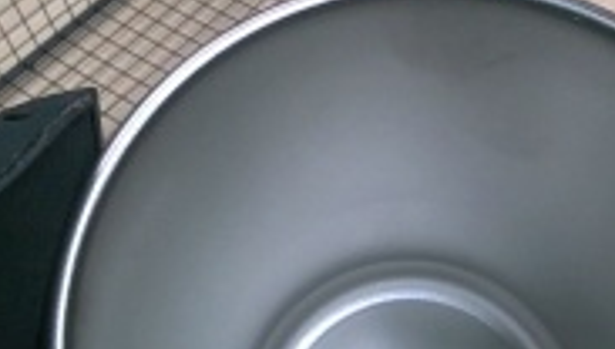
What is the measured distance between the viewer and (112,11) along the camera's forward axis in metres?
0.425

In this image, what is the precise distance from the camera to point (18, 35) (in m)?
0.420

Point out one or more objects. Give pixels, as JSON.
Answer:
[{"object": "cup", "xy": [448, 253]}]

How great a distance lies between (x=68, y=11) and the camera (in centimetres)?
41.7

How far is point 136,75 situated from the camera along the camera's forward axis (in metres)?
0.397
